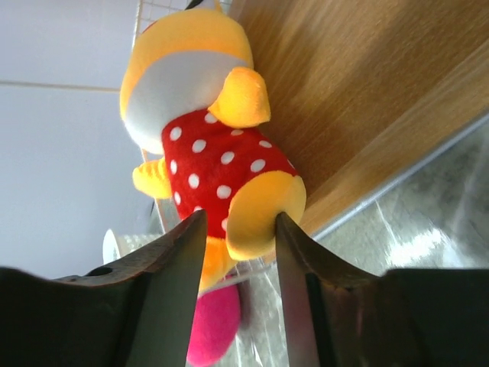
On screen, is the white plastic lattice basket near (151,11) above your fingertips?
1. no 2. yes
2
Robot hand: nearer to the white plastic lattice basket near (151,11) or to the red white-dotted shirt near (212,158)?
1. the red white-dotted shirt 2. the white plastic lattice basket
1
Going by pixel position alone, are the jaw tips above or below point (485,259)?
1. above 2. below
1
